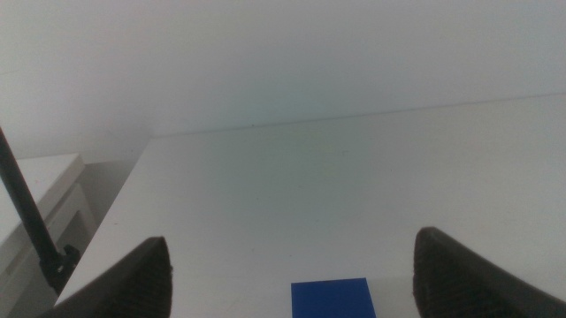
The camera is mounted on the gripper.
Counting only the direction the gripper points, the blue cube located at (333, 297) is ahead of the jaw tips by 4.2 in.
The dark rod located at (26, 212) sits 17.3 in from the gripper's fingertips.
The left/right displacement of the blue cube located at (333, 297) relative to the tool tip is 1.1 in to the right.
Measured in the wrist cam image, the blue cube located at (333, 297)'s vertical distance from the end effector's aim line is 4.0 in down.
